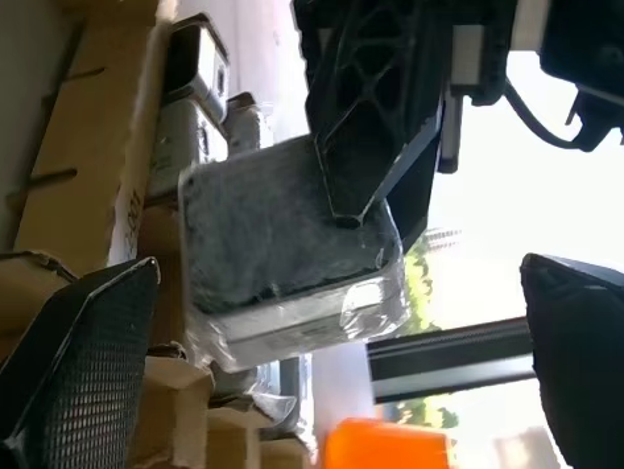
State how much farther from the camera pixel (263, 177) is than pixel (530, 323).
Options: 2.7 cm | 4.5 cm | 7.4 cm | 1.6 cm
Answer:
2.7 cm
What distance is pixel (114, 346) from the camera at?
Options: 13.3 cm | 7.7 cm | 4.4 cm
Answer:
7.7 cm
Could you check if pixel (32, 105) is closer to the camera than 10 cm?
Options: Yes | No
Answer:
No
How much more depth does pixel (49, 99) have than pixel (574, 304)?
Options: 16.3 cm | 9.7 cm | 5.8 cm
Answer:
9.7 cm
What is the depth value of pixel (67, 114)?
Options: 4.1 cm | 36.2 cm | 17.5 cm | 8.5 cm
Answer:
17.5 cm
